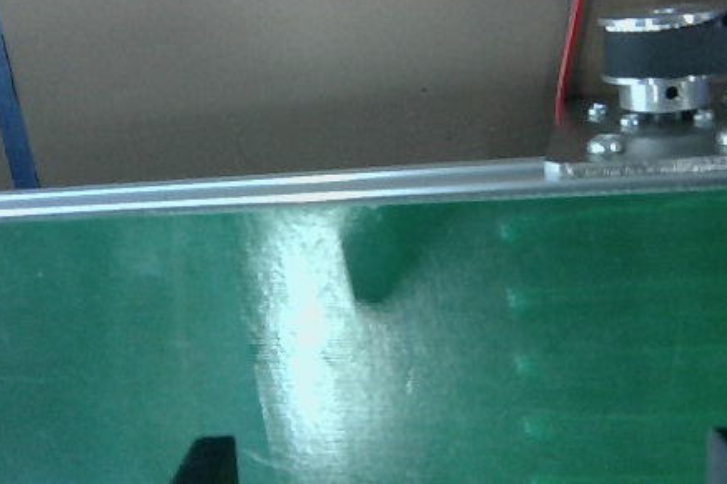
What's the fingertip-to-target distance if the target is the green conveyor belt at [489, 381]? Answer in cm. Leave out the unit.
1.4
